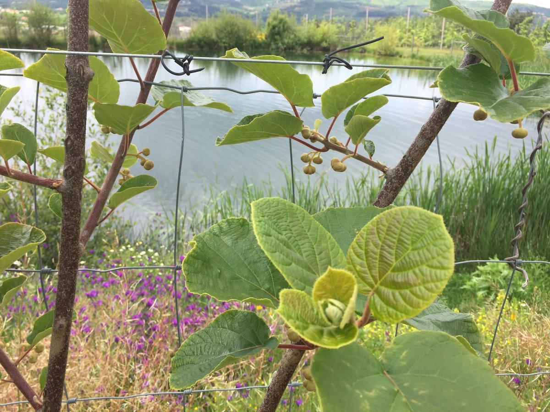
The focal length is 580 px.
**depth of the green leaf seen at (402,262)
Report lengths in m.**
In camera coordinates, the green leaf seen at (402,262) has a depth of 0.495 metres.

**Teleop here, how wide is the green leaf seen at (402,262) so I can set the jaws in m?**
From the image, the width of the green leaf seen at (402,262) is estimated at 0.100 metres.

